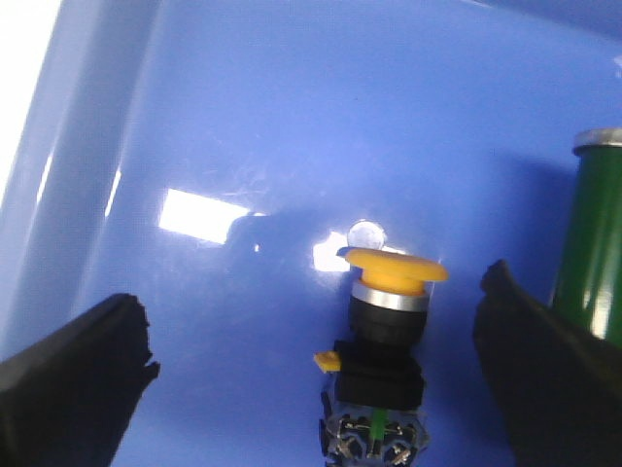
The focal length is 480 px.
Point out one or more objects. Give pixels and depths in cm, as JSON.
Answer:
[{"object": "glossy blue tray", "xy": [243, 118], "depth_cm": 20.3}, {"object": "green cylinder", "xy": [587, 244], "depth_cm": 14.8}, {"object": "button", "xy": [384, 341], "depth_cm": 17.0}]

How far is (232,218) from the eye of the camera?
200 millimetres

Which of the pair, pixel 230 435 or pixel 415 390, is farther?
pixel 230 435

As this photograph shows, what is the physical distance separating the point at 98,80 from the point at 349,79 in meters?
0.100

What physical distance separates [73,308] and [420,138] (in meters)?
0.158

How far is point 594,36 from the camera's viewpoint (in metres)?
0.215

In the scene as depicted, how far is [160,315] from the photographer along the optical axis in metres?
0.195

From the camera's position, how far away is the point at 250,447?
193 mm

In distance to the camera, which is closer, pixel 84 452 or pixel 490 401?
pixel 84 452

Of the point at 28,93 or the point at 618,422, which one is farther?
the point at 28,93

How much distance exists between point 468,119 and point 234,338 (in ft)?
0.449

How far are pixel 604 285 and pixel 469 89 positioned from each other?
102mm

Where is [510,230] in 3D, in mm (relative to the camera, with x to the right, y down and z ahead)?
(85, 8, 206)

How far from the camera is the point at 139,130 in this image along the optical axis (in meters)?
0.198

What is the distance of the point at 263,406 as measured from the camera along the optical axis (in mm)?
195

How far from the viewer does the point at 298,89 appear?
0.205 metres

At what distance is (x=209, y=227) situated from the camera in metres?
0.199

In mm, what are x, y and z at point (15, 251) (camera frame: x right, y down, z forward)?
(-99, 13, 161)
